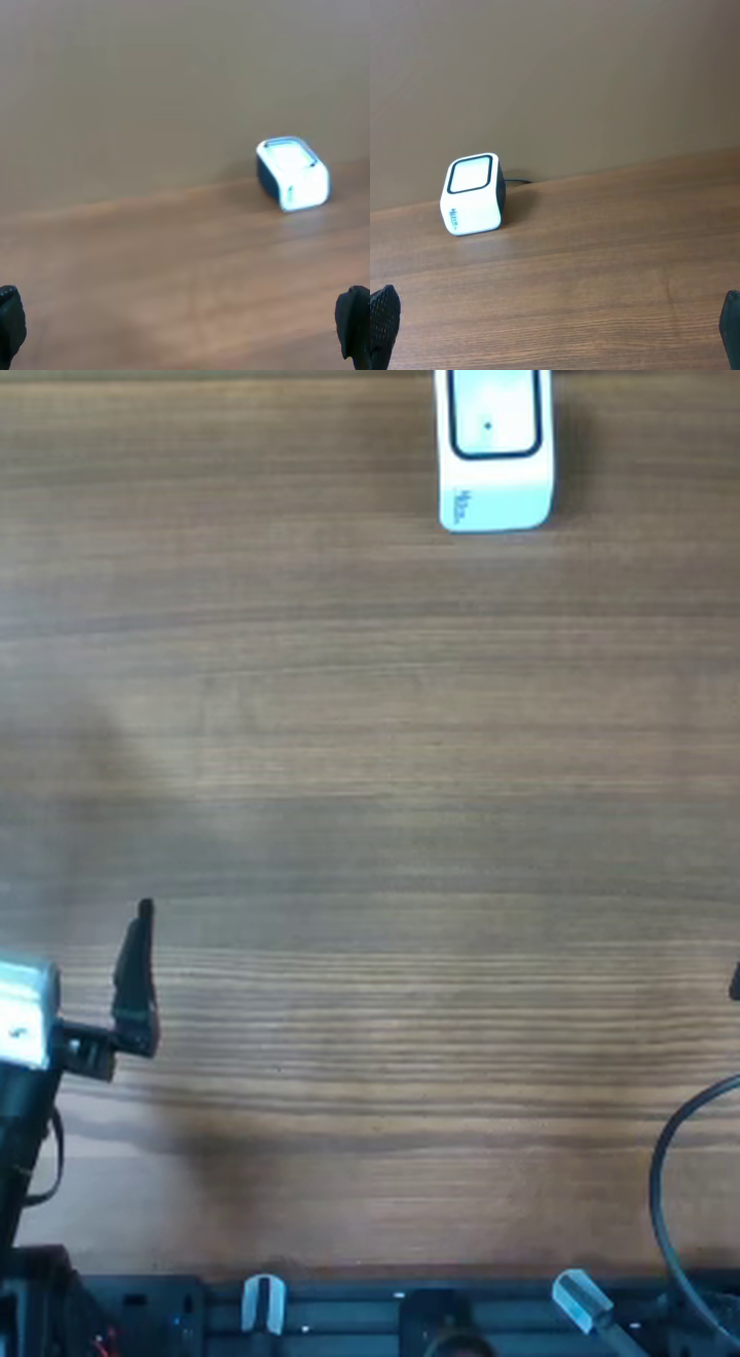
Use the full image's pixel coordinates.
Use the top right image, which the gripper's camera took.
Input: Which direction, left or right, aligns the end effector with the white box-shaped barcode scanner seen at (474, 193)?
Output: Left
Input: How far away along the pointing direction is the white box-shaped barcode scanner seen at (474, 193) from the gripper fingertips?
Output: 38.4 cm
